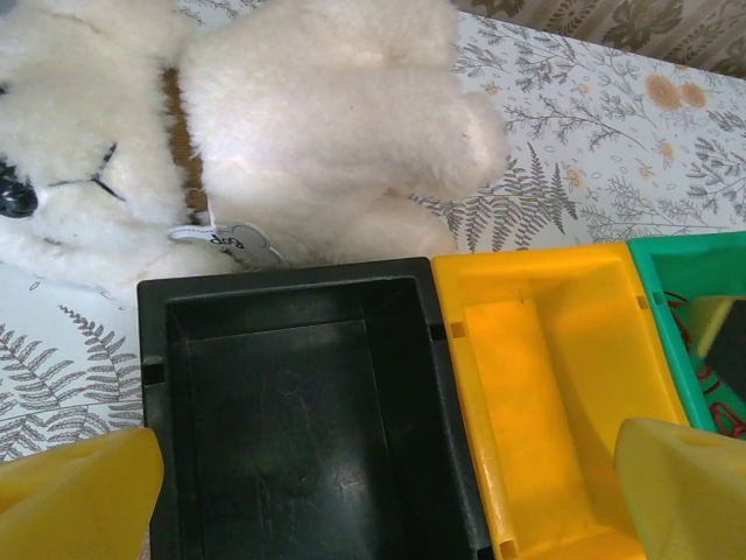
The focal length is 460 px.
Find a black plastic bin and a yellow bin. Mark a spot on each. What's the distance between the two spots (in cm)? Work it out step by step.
Black plastic bin: at (304, 413), depth ≈ 24.1 cm
Yellow bin: at (557, 352), depth ≈ 28.4 cm
Difference across the image ≈ 15.4 cm
Depth difference = 28.4 - 24.1 = 4.3 cm
Straight-line distance = sqrt(difference across the image^2 + depth difference^2) = sqrt(15.4^2 + 4.3^2) = 16.0 cm
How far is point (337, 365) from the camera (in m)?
0.253
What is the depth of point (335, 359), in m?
0.253
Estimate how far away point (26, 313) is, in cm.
21.9
